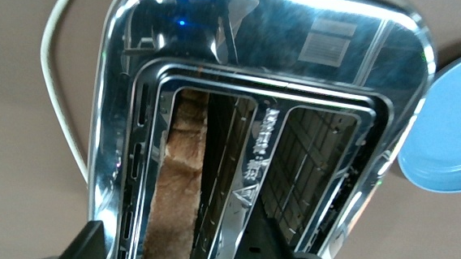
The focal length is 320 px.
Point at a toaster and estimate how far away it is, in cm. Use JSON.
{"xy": [313, 62], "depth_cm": 12.9}
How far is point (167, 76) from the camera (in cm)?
13.0
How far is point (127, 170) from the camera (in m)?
0.150
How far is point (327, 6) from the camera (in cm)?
11.9
